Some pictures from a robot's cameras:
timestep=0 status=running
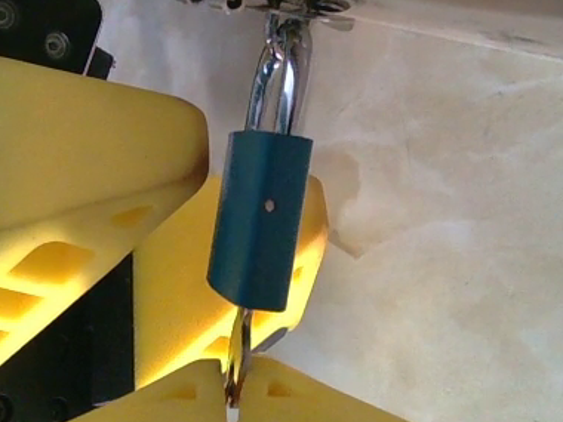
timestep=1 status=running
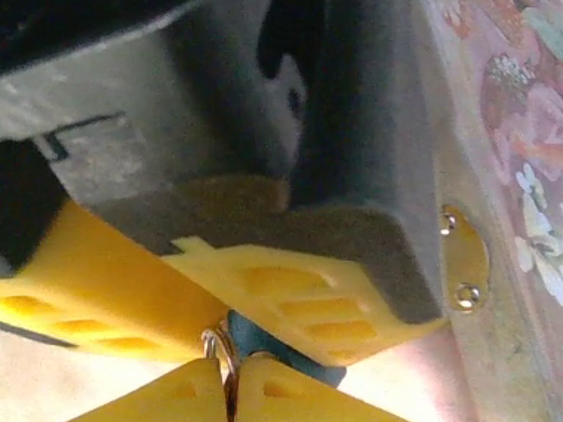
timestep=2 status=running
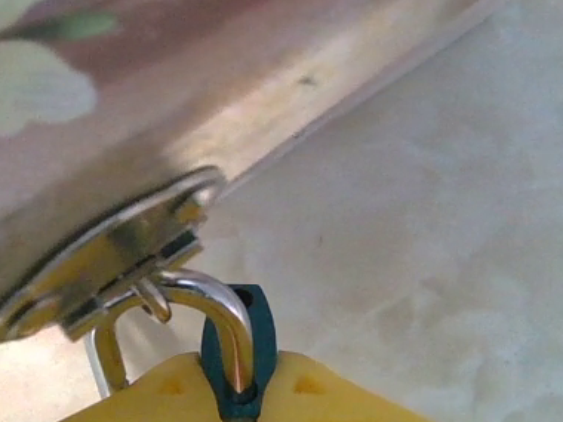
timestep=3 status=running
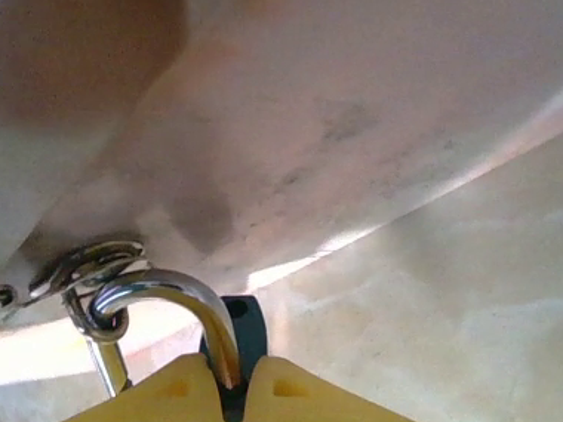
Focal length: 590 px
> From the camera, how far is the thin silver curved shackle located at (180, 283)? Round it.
3 in
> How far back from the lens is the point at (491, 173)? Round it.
4 in
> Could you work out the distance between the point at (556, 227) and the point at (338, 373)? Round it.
2 in
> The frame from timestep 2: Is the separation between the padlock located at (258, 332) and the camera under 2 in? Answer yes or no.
no
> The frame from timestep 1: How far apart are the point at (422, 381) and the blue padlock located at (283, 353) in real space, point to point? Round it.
2 in
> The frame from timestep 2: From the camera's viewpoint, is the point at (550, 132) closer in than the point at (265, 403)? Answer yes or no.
no
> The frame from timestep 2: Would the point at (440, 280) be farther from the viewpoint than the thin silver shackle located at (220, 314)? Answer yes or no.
yes
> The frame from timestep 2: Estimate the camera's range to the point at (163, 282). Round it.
3 in
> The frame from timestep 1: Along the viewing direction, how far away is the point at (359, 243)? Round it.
2 in
